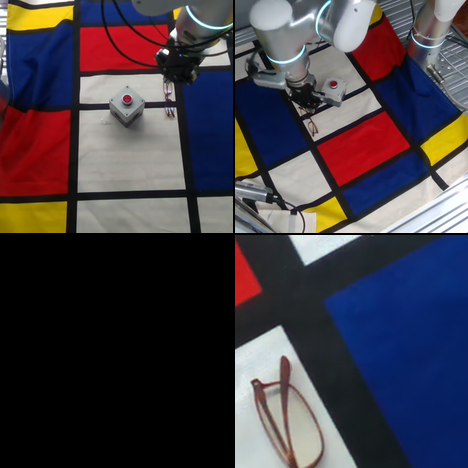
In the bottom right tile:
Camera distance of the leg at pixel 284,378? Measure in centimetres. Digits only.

30.1

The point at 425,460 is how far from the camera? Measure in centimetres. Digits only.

31.2

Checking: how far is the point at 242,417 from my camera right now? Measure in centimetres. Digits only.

30.2

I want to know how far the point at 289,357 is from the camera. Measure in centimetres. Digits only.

30.3

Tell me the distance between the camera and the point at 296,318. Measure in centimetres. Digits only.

30.3

